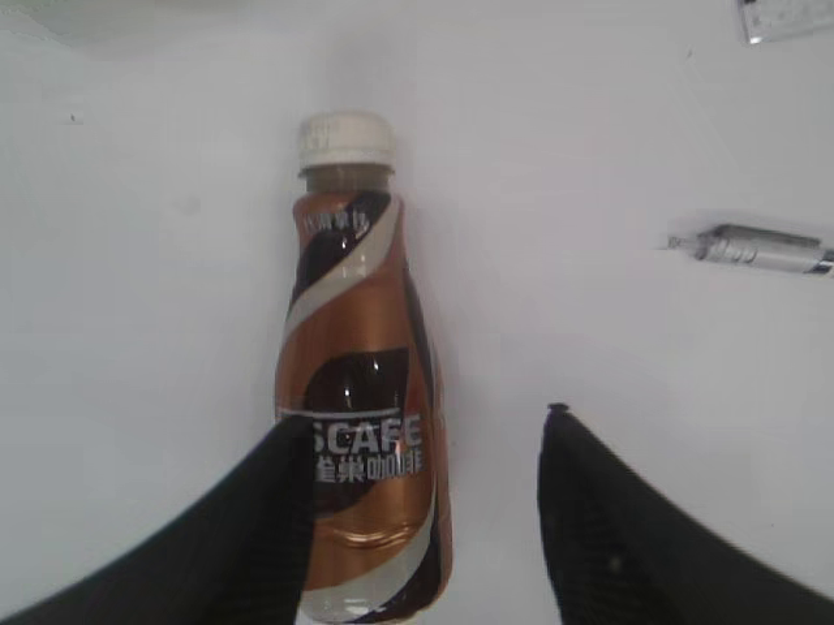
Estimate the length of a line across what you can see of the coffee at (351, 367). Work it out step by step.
Physical size ≈ 5.1 cm
Opposite edges: (276, 375), (433, 359)
Size in pixels = √((433 - 276)² + (375 - 359)²) = 158 px
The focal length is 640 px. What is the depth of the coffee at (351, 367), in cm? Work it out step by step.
Depth = focal length · physical size / size in pixels = 640 · 5.1 / 158 = 20.7 cm
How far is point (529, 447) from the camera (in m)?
0.256
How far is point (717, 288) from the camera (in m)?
0.256
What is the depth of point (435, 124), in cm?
24.7
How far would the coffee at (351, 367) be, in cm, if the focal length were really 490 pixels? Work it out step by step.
Depth = focal length · physical size / size in pixels = 490 · 5.1 / 158 = 15.8 cm
